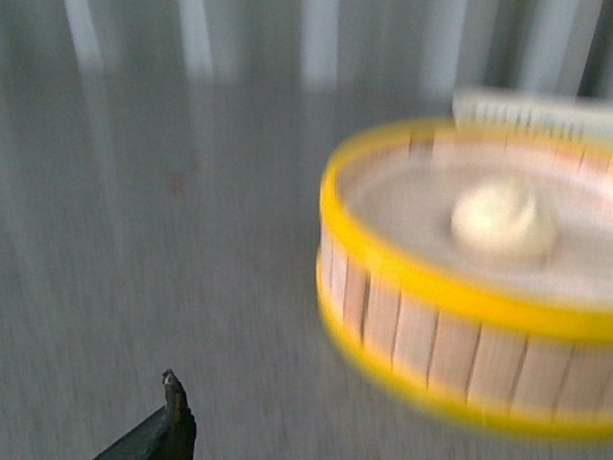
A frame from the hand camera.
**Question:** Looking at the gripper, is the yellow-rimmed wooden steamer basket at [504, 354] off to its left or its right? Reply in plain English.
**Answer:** I'm going with right.

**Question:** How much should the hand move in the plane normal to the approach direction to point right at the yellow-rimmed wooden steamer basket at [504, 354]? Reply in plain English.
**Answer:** Move 41 millimetres right and 54 millimetres down.

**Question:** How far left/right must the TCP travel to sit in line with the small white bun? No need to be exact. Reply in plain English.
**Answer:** Best guess: 58 millimetres right.

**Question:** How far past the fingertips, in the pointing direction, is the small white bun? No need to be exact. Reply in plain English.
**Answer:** About 190 millimetres along the axis.

